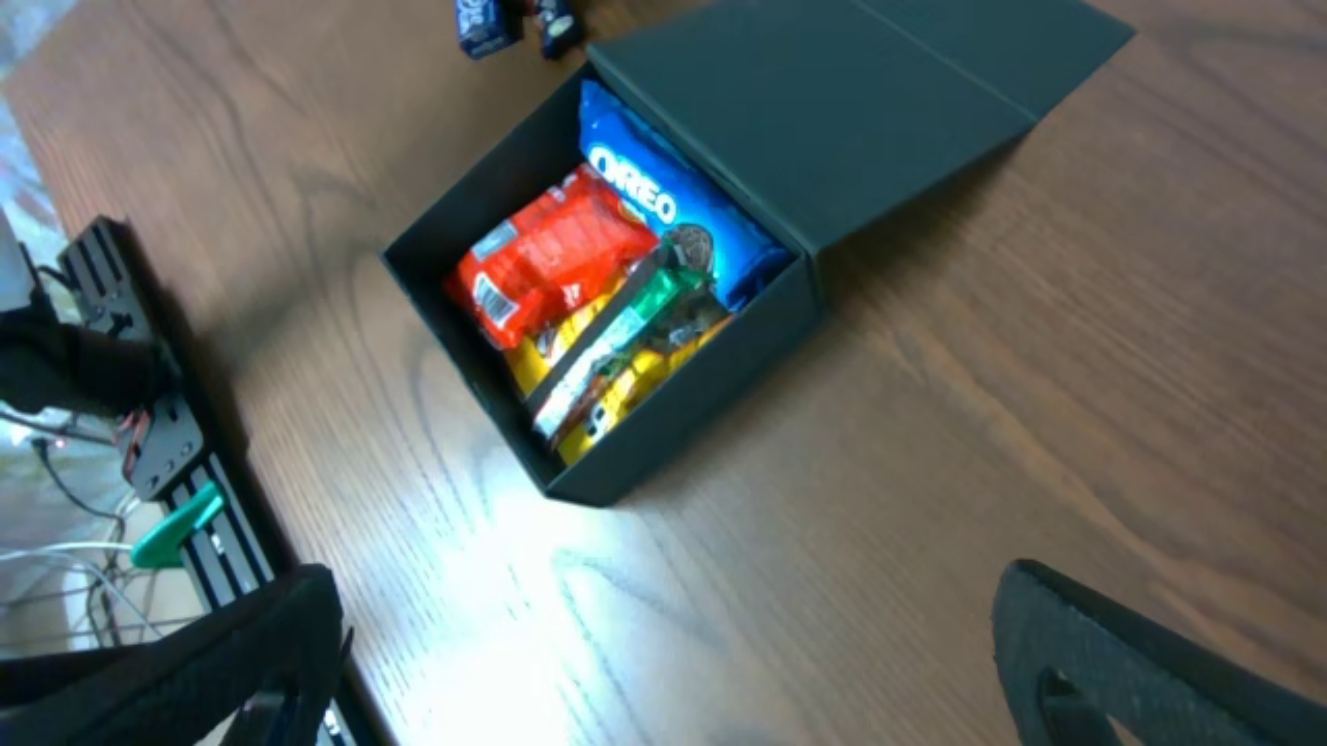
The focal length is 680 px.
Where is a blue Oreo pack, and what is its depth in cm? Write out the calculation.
Location: (689, 210)
Opposite edges: (643, 215), (691, 167)
Apparent span = √((691 − 643)² + (215 − 167)²) = 68 px
Real span ≈ 3.7 cm
Depth = focal length × real span / apparent span = 680 × 3.7 / 68 = 37.0 cm
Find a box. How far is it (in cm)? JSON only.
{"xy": [832, 100], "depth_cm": 39.0}
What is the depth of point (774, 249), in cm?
33.7
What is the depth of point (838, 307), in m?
0.399
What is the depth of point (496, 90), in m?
0.532
